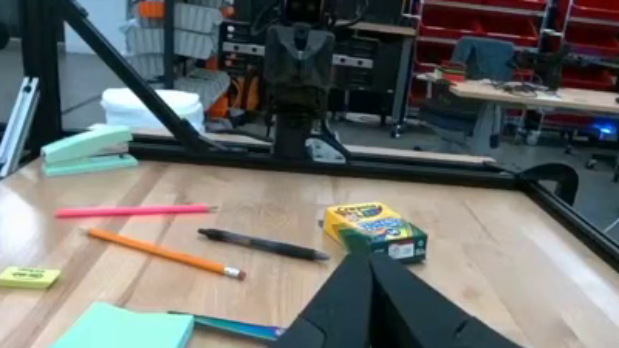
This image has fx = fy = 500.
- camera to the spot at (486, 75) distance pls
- 3.353 metres
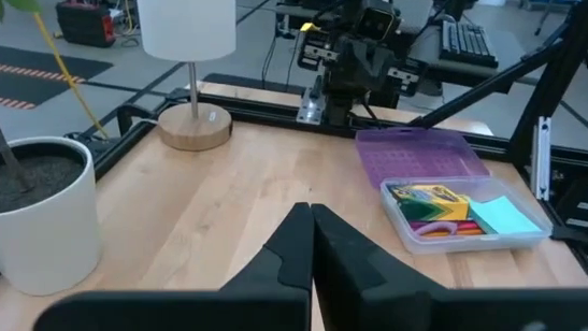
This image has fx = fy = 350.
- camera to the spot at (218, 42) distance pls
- 0.553 metres
